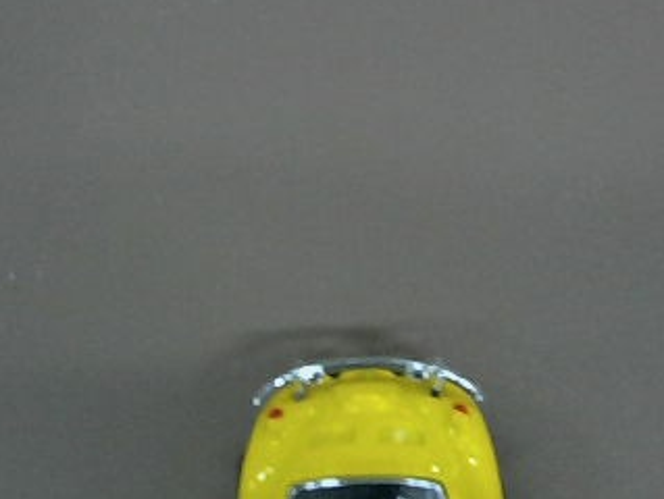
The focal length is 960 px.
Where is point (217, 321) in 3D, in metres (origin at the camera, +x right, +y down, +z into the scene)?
(-0.023, 0.014, 0.194)

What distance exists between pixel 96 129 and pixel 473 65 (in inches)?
3.07

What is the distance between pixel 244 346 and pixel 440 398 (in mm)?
43

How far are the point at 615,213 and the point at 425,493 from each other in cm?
6.9

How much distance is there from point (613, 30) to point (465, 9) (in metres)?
0.029

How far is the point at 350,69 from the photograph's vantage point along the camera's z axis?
0.194m

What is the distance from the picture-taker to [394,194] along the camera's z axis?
0.192 meters

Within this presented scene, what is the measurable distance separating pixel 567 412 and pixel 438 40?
0.078m

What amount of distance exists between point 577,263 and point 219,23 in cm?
8.7

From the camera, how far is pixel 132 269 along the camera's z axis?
0.196m

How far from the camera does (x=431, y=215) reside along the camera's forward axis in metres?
0.191

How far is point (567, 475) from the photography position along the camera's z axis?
0.185 metres

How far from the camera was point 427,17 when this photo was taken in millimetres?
194

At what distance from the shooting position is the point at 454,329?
189mm

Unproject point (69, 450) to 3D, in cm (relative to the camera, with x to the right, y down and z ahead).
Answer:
(-5.3, 4.1, 19.5)

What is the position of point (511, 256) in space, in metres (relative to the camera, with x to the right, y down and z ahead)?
(0.035, 0.001, 0.189)

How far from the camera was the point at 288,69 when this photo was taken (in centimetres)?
19.6

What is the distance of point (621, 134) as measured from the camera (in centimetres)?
18.9
